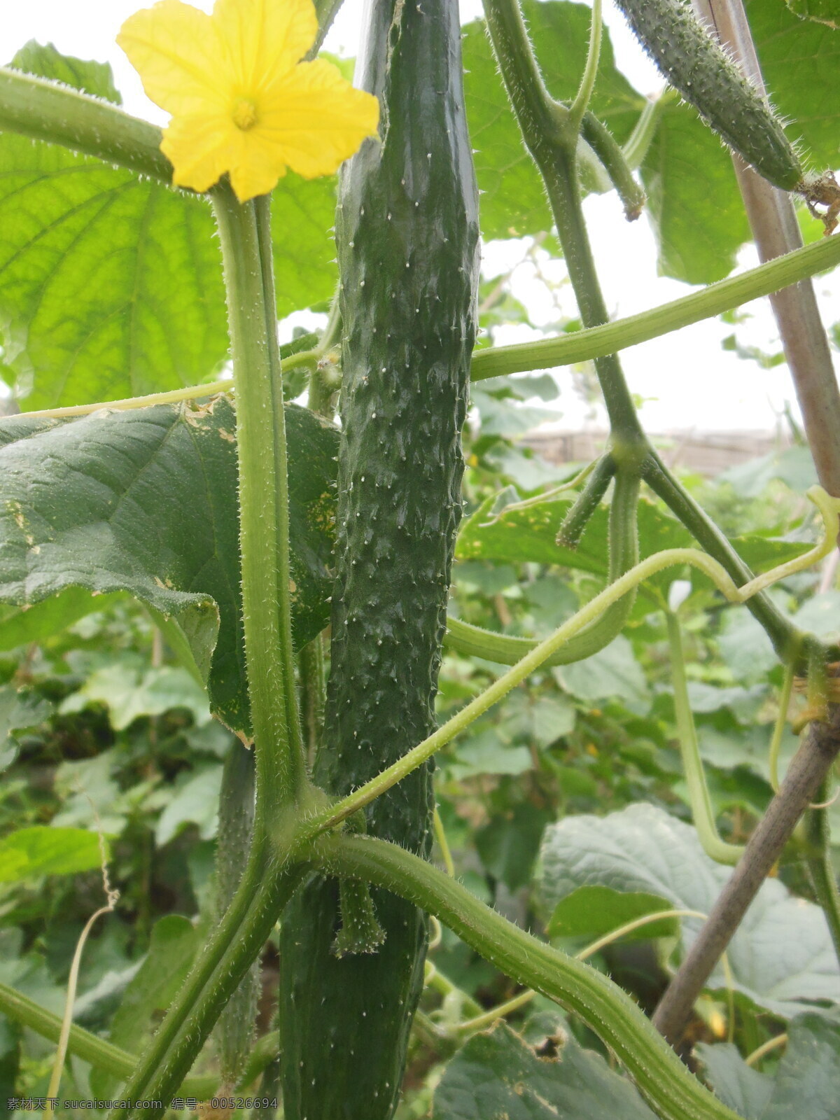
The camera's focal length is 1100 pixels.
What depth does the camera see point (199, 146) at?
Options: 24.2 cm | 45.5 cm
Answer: 24.2 cm
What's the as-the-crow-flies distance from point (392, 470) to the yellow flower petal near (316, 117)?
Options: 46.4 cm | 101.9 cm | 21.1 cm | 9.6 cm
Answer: 9.6 cm
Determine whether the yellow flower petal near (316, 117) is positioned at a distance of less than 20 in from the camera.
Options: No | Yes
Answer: Yes
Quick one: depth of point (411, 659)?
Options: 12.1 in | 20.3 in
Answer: 12.1 in
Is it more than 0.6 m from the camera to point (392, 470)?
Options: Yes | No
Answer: No
